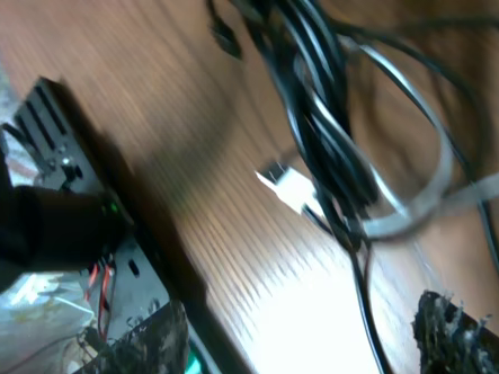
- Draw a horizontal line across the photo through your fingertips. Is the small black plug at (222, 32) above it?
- Yes.
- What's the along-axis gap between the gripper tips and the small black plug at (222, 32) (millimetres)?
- 267 millimetres.
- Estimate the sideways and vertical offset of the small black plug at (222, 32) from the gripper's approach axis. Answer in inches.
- 2.4 inches to the left, 2.9 inches up.
